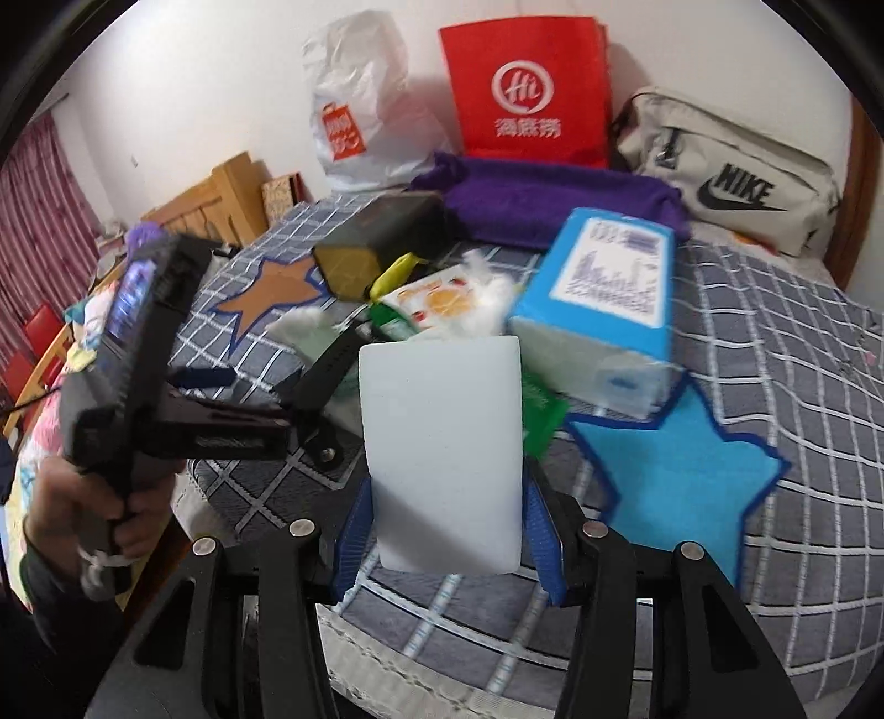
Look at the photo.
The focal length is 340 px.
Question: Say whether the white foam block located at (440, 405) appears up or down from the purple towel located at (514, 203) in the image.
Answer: down

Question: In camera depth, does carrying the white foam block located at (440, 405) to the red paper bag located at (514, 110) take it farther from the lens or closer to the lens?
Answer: farther

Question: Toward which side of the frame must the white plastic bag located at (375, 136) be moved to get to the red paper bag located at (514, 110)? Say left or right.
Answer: right

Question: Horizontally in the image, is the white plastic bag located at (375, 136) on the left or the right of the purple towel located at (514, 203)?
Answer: left

